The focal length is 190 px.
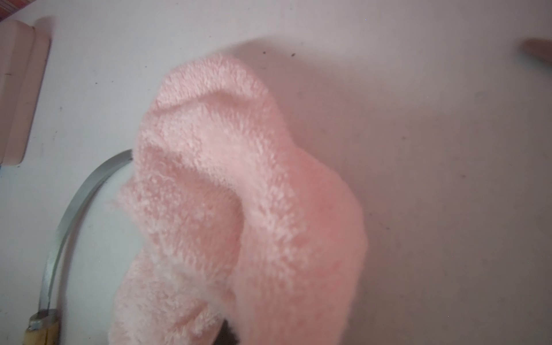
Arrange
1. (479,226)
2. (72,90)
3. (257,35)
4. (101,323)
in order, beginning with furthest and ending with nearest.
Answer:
(72,90) > (101,323) > (257,35) > (479,226)

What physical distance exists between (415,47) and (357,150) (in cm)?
5.1

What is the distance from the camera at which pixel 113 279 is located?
0.157m

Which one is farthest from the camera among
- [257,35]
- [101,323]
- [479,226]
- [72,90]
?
[72,90]

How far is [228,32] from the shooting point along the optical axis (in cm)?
13.5

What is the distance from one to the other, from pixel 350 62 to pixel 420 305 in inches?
4.33

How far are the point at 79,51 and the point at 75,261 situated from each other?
0.211 m

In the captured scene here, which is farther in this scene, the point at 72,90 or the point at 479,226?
the point at 72,90

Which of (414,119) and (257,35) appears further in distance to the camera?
(257,35)

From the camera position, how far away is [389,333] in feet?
0.278

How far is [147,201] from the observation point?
0.089 meters

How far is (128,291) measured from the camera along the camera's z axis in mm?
106

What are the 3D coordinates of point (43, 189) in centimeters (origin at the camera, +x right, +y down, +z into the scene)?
(-25.3, 1.8, 21.8)

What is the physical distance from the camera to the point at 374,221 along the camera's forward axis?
9.1 cm

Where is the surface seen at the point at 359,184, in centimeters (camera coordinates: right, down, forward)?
(4.6, 0.5, 9.5)

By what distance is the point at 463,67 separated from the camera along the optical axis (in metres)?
0.083

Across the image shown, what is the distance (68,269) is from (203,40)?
23.0cm

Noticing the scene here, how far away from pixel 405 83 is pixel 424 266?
0.253ft

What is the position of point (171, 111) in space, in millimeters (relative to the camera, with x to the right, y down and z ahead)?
(-46, -28, 94)

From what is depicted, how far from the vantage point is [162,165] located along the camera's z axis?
91 millimetres

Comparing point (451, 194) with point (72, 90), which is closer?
point (451, 194)

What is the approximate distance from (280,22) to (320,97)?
54mm

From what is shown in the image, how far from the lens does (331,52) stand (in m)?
0.105
